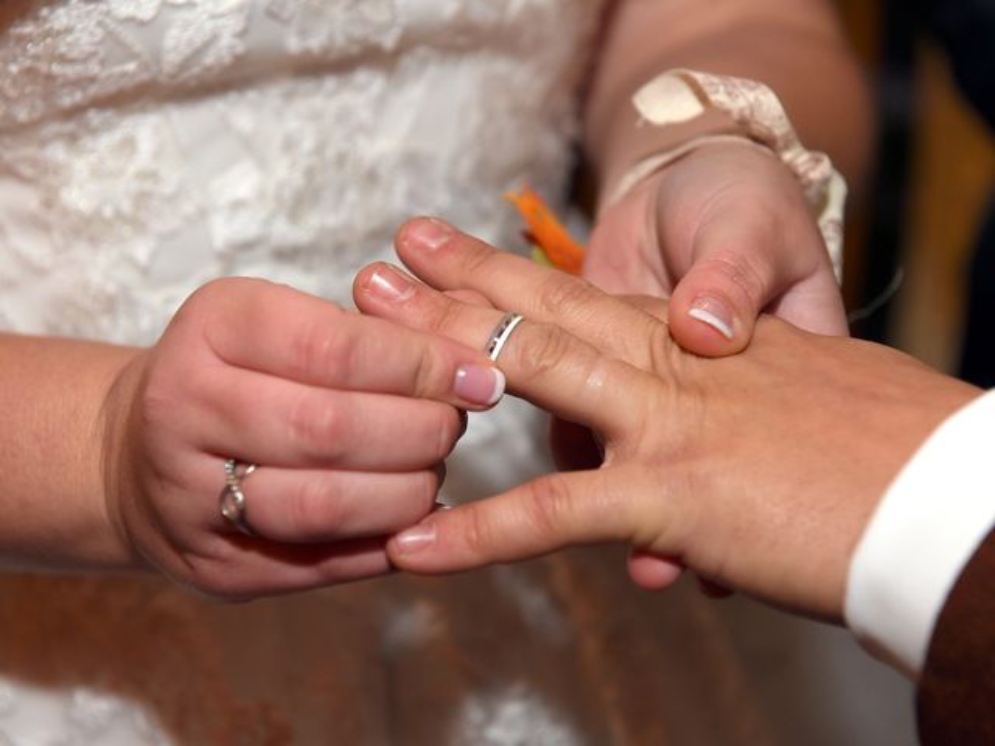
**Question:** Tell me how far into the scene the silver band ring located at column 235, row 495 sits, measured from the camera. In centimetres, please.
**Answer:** That's 53.5 cm.

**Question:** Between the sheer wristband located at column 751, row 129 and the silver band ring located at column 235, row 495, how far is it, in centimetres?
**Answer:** Close to 23.1 cm.

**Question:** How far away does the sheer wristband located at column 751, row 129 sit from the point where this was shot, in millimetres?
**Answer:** Somewhere near 653 mm.

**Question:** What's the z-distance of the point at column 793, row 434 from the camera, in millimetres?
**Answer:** It's roughly 545 mm from the lens.

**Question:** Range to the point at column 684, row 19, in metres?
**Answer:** Around 0.774 m.

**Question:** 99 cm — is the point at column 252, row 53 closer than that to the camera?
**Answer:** yep

